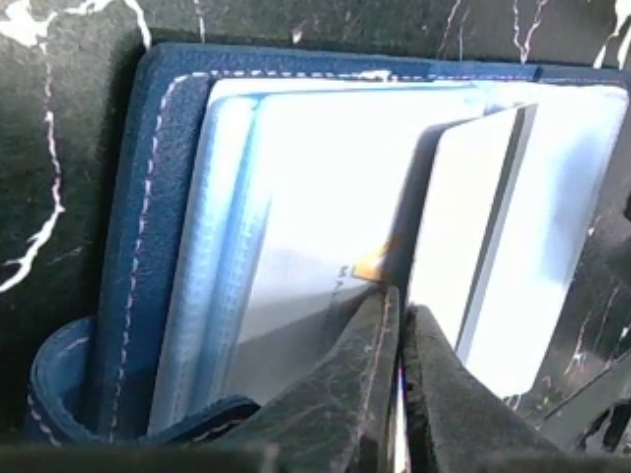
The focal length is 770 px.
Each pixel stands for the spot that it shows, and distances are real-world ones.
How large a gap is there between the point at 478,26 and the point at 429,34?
0.015 m

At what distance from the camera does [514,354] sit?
0.713ft

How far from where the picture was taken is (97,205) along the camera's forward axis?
105mm

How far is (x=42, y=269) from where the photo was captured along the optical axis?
104mm

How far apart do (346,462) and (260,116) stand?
54 mm

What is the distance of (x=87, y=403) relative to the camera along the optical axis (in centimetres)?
11.4

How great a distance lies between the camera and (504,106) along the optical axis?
15.6 centimetres

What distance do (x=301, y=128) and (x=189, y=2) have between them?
0.026 m

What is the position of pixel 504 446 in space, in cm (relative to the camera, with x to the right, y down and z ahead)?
(2.0, 2.2, 7.9)

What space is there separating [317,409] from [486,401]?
0.068 ft

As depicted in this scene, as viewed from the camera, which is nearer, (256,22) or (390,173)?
(256,22)

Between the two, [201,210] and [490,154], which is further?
[490,154]

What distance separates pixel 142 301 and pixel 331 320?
1.67 inches

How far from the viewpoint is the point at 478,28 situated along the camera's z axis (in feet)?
0.483

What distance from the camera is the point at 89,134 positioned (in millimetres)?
99

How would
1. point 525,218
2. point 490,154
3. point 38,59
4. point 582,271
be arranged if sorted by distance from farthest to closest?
1. point 582,271
2. point 525,218
3. point 490,154
4. point 38,59

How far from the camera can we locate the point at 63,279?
10.7cm

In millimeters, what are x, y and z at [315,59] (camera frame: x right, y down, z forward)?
(0, -27, 117)

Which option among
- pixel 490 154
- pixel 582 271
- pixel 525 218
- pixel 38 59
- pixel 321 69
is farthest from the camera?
pixel 582 271

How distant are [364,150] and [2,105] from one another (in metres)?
0.059

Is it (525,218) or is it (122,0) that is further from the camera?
(525,218)

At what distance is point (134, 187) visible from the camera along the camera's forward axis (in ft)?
0.338

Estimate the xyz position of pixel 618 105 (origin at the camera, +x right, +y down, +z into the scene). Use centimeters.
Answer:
(8.2, -3.6, 20.1)
